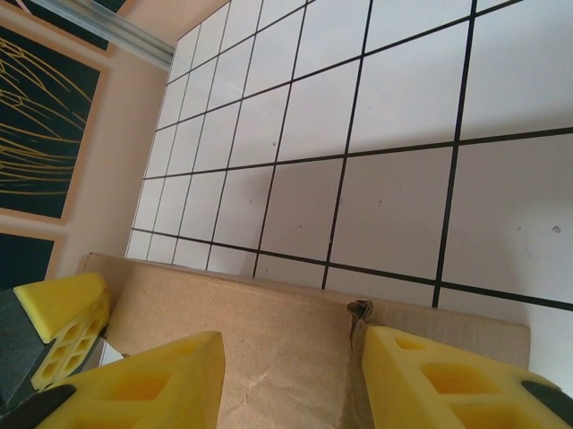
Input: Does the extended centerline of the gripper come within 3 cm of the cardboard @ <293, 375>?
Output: yes
